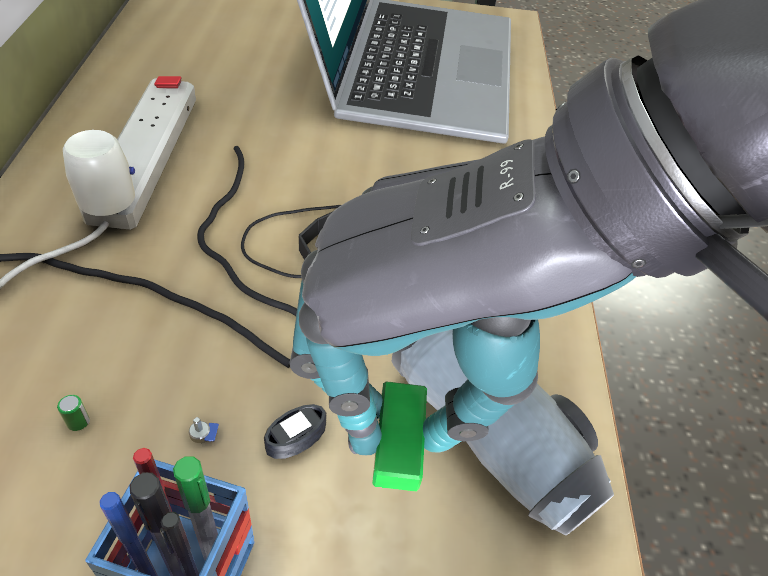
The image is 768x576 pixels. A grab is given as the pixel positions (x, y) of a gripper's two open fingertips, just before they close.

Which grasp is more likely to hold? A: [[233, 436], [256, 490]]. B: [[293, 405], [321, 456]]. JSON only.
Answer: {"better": "B", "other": "misses"}

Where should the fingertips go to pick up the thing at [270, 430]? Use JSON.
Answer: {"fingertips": [[280, 411], [311, 460]]}

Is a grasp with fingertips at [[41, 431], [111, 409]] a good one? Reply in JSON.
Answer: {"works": true}

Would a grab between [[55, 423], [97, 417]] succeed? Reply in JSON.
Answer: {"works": true}

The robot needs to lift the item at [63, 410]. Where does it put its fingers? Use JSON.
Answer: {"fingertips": [[51, 431], [100, 406]]}

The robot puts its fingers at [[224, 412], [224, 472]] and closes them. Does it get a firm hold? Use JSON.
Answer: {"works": false, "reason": "slips"}

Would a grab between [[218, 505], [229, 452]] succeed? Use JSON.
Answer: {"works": false, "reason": "misses"}

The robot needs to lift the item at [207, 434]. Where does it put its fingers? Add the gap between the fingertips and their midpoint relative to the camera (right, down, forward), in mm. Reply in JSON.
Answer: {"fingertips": [[199, 452], [207, 411]], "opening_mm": 38, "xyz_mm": [-147, 117, 539]}

